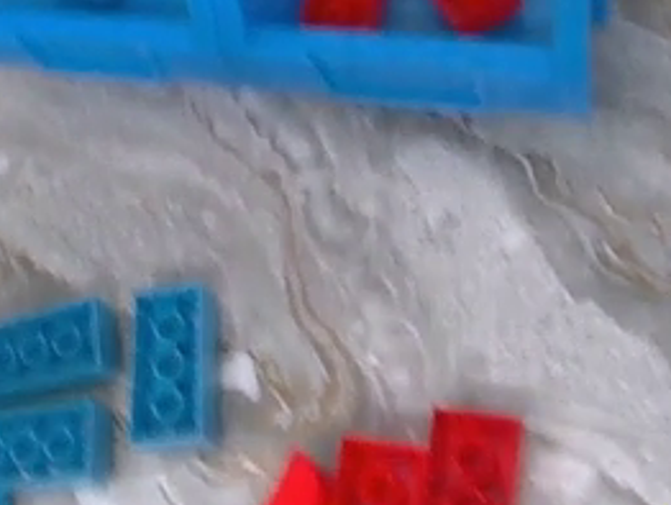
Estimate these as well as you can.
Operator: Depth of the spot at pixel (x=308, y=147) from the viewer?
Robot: 45.9 cm
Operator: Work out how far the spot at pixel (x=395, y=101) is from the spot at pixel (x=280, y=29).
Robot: 5.8 cm
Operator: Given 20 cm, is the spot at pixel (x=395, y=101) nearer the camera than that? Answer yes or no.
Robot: no
